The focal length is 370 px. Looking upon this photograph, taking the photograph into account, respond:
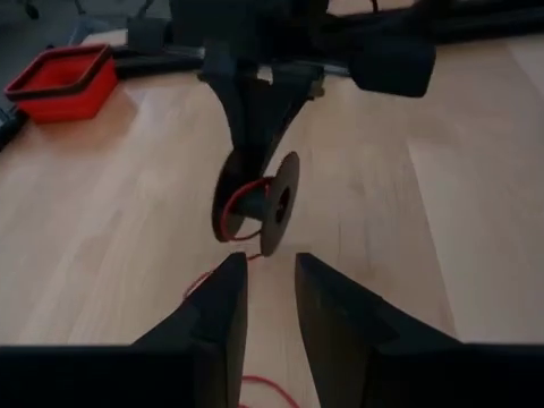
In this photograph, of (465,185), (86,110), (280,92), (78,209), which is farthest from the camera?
(86,110)

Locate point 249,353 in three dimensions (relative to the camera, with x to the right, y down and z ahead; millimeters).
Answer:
(-15, 96, 233)

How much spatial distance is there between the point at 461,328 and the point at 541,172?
6.23 inches

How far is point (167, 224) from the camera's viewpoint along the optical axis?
1.035 feet

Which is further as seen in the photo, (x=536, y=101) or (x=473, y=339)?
(x=536, y=101)

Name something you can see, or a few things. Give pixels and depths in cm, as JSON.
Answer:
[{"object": "spool", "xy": [264, 204], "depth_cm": 22.4}]

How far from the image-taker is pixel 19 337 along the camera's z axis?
0.257 meters

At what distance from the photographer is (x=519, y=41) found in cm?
44.2

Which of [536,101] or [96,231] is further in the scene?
[536,101]

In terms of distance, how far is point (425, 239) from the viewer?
0.277 metres

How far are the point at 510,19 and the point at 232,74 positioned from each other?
39.7cm

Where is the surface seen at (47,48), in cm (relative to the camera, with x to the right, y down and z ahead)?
(-171.6, -119.1, 264.1)

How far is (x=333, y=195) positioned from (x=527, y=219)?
13.8 centimetres

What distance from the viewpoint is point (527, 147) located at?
1.073 feet

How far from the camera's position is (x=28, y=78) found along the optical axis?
18.21 inches

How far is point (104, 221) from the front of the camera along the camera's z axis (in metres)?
0.327

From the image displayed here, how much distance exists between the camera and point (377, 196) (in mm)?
309

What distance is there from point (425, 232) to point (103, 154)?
1.094ft
